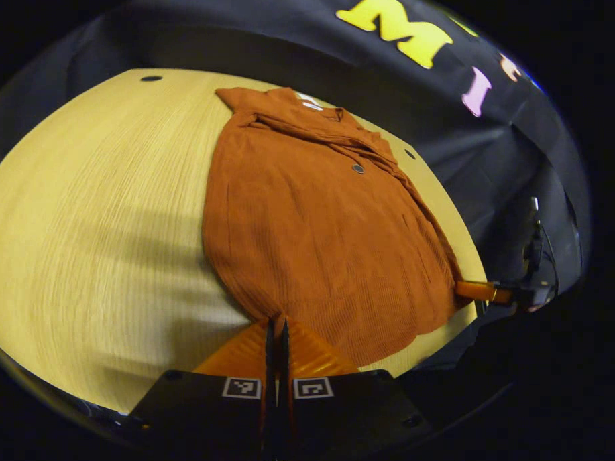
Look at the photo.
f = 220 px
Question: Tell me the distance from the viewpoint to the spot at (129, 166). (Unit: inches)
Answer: Close to 6 inches.

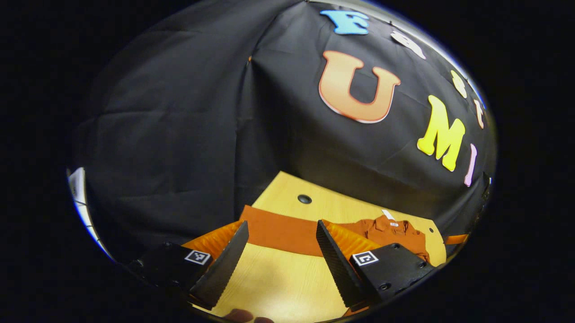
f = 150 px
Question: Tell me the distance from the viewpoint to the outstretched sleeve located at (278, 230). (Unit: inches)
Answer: Close to 12 inches.

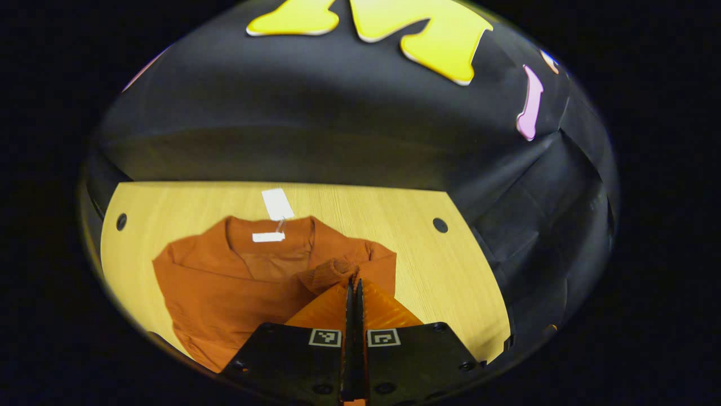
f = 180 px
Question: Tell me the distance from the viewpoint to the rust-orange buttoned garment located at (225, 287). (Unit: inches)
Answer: Close to 7 inches.

